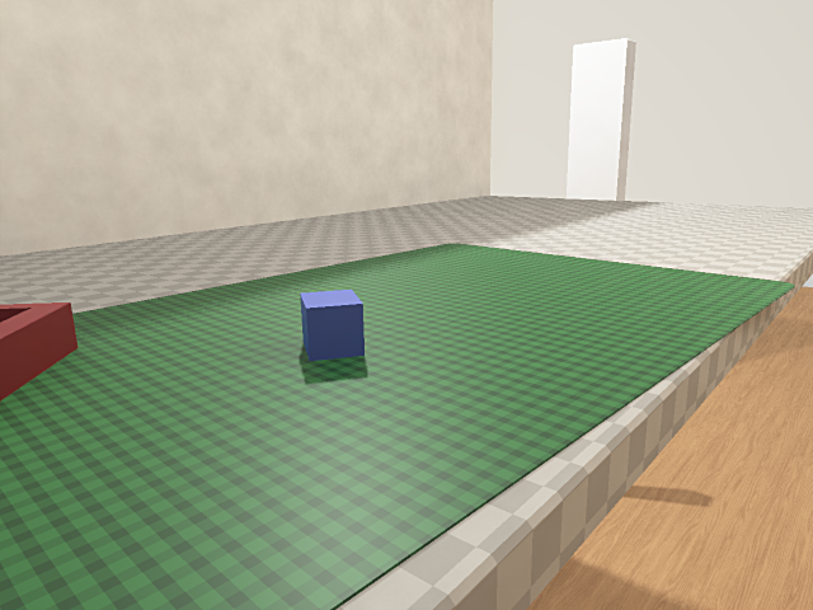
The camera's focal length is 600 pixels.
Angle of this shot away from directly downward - 76 degrees
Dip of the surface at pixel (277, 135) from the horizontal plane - 90 degrees
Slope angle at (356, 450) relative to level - 0 degrees
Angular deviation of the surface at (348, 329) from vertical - 0 degrees
